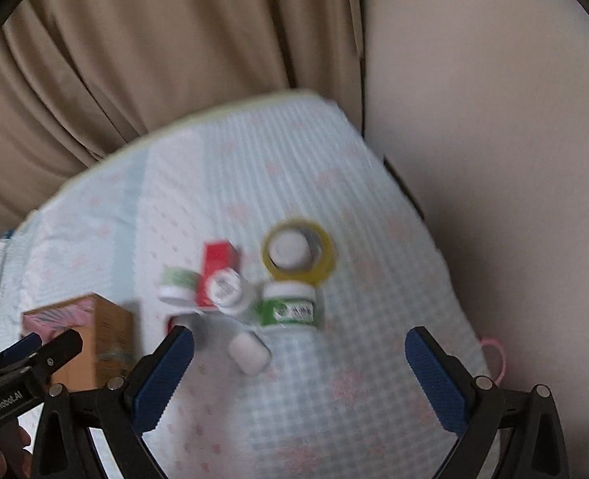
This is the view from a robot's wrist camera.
In camera coordinates, the point at <107, 150> has a depth of 0.691 metres.
Looking through the camera, the point at <158, 132> is about 0.626 metres away.
Straight-line distance, the point at <158, 132> to the point at <430, 265>: 0.771 metres.
Of the two, the point at <213, 317> and the point at <157, 113>, the farther is the point at <157, 113>.
The distance from the camera to the point at <430, 265> is 0.330 metres.
